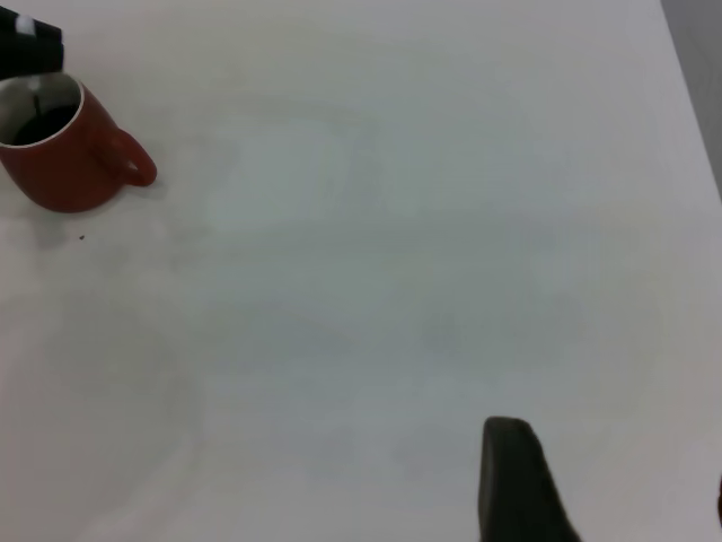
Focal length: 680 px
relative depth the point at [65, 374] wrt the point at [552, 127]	-82 mm
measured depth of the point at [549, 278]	528 mm
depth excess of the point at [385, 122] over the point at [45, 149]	95 mm
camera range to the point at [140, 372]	512 mm
